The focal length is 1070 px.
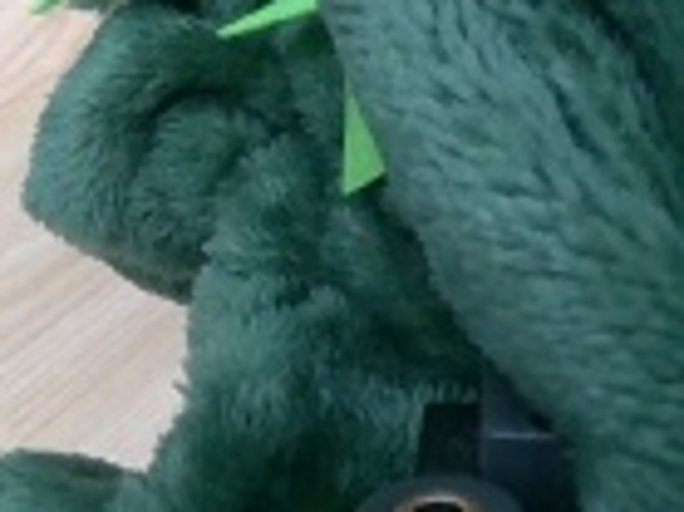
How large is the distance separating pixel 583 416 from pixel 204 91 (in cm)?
6.7

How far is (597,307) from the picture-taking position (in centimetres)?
7.4

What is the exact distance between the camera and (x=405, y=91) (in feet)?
0.260

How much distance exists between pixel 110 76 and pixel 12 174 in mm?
207

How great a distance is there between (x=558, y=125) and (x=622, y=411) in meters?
0.021

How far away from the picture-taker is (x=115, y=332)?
11.65 inches

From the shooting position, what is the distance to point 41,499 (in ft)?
0.349

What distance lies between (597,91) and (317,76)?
0.043 m

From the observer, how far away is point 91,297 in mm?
301

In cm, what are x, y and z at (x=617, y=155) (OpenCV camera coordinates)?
(2.0, -0.7, 7.6)

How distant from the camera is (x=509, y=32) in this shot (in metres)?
0.078

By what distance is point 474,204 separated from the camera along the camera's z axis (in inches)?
3.05

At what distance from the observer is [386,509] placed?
0.252ft

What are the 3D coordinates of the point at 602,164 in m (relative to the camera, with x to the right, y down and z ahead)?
(0.019, -0.007, 0.076)

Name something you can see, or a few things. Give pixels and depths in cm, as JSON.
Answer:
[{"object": "plush toy", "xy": [632, 214], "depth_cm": 7.5}]
